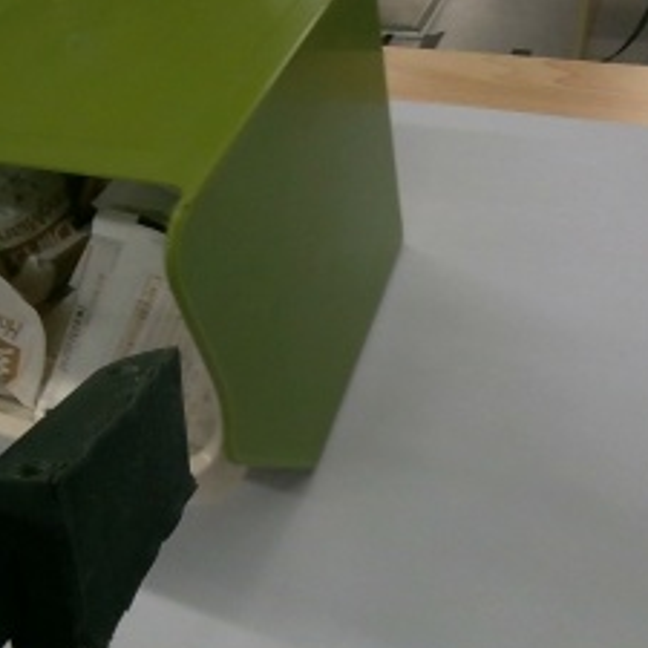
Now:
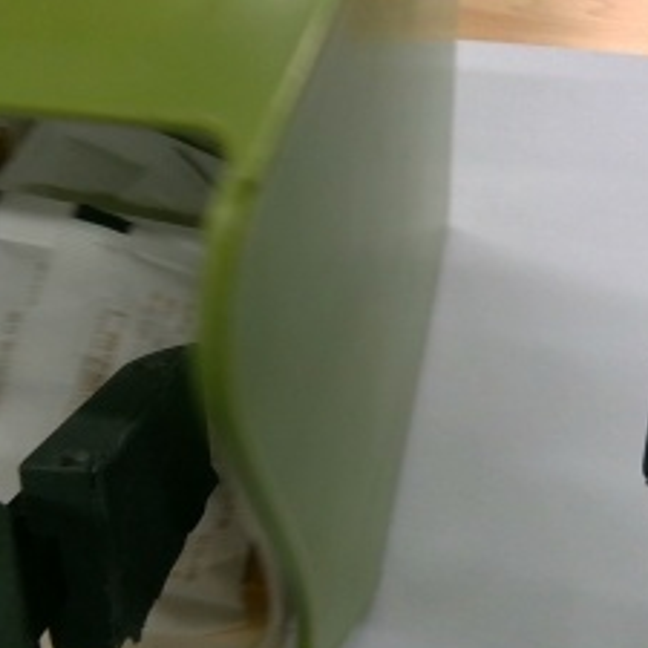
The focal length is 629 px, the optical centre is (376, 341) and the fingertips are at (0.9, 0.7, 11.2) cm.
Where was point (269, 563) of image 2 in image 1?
[213, 399]
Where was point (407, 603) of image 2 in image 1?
[343, 489]
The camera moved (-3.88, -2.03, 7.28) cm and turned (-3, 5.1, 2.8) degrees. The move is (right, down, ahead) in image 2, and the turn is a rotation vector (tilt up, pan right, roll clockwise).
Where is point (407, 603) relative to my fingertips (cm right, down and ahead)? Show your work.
Match in image 1: (343, 489)
Lens distortion: small
Corrected for the turn = (343, 489) rotated by (3, -5.1, -2.8) degrees = (294, 458)
Parallax in y = 458 - 603 = -145 px
Pixels from centre = 458 - 341 = 117 px
Depth = (focal length × move down - pixels from centre × move ahead) / parallax = (629 × (-2.03) - 117 × 7.28) / (-145) = (-1276.87 - 851.76) / (-145) = -2128.63 / (-145) = 14.7 cm
Right of the camera = (x - centre x) × depth / focal length = (407 - 376) × 14.7 / 629 = 0.7 cm
Down from the camera = (y - centre y) × depth / focal length = (603 - 341) × 14.7 / 629 = 6.1 cm
From the fingertips = (right, down, depth) - fingertips = (0.7, 6.1, 14.7) - (0.9, 0.7, 11.2) = (-0.2, 5.4, 3.5) cm
If I closed now, would that point be between the fingertips? no
